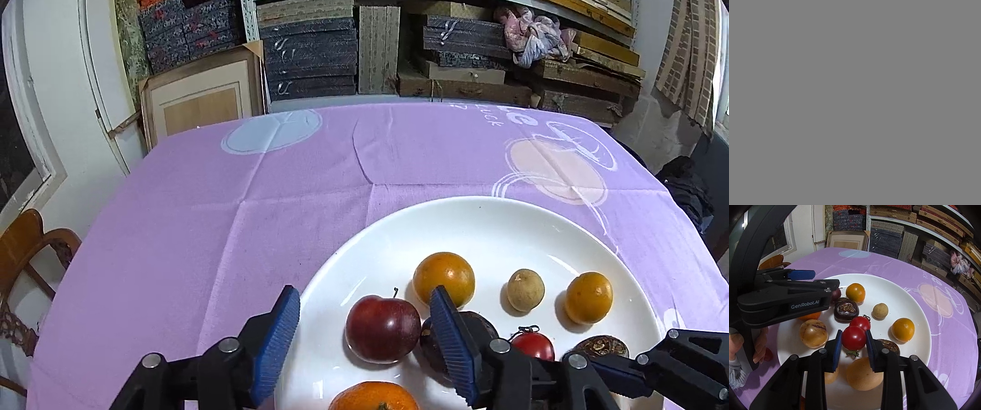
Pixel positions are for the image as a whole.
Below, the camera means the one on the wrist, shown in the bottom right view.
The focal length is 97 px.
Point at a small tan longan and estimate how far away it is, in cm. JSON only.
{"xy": [880, 310], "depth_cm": 15.9}
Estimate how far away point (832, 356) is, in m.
0.073
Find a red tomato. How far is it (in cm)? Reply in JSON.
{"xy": [853, 338], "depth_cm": 10.4}
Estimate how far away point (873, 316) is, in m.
0.178
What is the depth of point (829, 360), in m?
0.069
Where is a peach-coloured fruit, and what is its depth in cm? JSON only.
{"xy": [864, 374], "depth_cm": 8.7}
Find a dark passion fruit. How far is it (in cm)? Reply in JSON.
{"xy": [846, 310], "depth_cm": 15.9}
